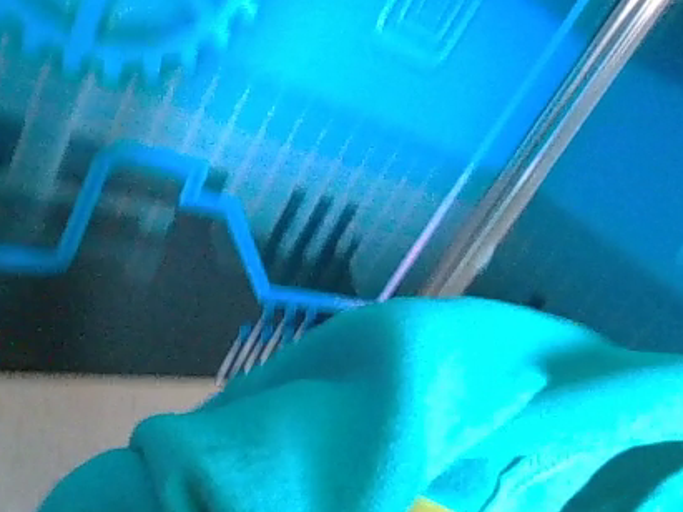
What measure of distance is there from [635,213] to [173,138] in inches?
21.64

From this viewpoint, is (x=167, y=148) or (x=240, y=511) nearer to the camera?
(x=240, y=511)

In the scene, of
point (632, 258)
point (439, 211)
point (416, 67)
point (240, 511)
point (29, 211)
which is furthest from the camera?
point (439, 211)

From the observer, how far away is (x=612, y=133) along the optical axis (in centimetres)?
83.9

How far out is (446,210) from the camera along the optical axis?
0.899m

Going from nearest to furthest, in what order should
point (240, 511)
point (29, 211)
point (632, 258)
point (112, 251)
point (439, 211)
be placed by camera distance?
point (240, 511)
point (29, 211)
point (112, 251)
point (632, 258)
point (439, 211)

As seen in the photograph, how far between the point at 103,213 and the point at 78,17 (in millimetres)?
193

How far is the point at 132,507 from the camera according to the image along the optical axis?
0.231 ft

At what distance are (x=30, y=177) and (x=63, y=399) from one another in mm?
262

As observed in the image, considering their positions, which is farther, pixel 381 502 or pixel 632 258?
pixel 632 258

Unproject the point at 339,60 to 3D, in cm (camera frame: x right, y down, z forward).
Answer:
(-0.2, -20.1, 66.7)

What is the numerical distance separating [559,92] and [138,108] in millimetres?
557

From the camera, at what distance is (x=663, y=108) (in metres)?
0.799

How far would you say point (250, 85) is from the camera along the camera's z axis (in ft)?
2.066

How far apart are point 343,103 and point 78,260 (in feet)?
1.062

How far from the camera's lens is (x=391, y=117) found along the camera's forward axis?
750 mm

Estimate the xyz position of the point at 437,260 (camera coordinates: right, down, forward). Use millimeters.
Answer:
(138, 6, 956)

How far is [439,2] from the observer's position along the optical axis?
692 mm

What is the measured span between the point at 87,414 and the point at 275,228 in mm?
297

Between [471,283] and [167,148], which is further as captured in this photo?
[471,283]

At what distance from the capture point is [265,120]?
663 millimetres

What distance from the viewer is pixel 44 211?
0.588 m

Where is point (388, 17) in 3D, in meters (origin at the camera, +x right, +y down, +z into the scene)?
(0.047, -0.244, 0.669)
